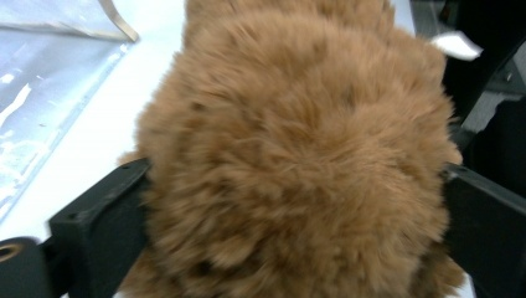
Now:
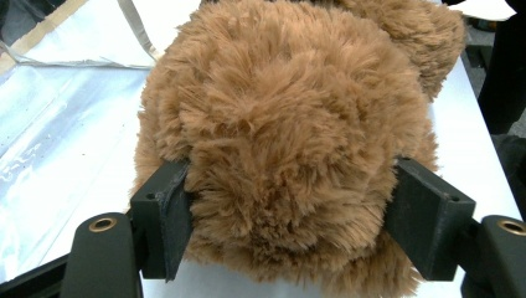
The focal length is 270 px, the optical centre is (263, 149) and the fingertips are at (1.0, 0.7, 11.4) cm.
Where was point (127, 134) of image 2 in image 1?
[90, 107]
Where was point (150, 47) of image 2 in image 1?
[116, 16]
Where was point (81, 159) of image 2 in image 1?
[39, 129]
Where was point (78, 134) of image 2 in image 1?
[35, 104]
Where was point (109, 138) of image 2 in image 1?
[71, 109]
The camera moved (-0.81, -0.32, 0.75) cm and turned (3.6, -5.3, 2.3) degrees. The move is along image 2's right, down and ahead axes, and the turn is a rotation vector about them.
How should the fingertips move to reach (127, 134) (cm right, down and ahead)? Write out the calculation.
Match in image 1: (90, 107)
Lens distortion: small
Corrected for the turn = (90, 107) rotated by (-3.6, 5.3, -2.3) degrees = (123, 132)
Parallax in x = 123 - 127 = -4 px, too small to triangulate
Estimated depth: about 24.3 cm
Right of the camera = (x - centre x) * depth / focal length = (127 - 263) * 24.3 / 270 = -12.2 cm
Down from the camera = (y - centre y) * depth / focal length = (134 - 149) * 24.3 / 270 = -1.4 cm
Offset = (right, down, depth) - fingertips = (-12.2, -1.4, 24.3) - (1.0, 0.7, 11.4) = (-13.2, -2.1, 12.9) cm
Would the fingertips close on that exact spot? no
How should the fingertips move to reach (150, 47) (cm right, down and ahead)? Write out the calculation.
Match in image 1: (116, 16)
Lens distortion: small
Corrected for the turn = (116, 16) rotated by (-3.6, 5.3, -2.3) degrees = (146, 47)
Parallax in x = 146 - 150 = -4 px, too small to triangulate
Estimated depth: about 27.5 cm
Right of the camera = (x - centre x) * depth / focal length = (150 - 263) * 27.5 / 270 = -11.5 cm
Down from the camera = (y - centre y) * depth / focal length = (47 - 149) * 27.5 / 270 = -10.4 cm
Offset = (right, down, depth) - fingertips = (-11.5, -10.4, 27.5) - (1.0, 0.7, 11.4) = (-12.5, -11.1, 16.1) cm
Would the fingertips close on that exact spot? no
